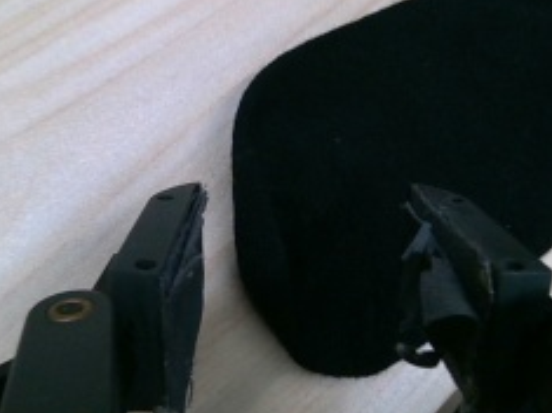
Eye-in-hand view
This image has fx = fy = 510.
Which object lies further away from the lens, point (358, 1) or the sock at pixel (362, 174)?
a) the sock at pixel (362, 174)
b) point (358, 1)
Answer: b)
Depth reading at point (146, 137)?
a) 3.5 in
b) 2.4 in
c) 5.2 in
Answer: c)
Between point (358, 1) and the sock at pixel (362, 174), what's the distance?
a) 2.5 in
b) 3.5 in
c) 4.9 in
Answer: a)
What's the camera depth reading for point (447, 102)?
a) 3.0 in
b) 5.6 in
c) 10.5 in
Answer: b)
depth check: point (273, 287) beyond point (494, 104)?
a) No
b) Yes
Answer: a)
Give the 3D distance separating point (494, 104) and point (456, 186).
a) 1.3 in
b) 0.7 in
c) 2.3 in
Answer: a)
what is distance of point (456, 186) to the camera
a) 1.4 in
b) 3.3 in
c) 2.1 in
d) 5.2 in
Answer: d)
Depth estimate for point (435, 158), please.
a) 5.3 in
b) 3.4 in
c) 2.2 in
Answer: a)
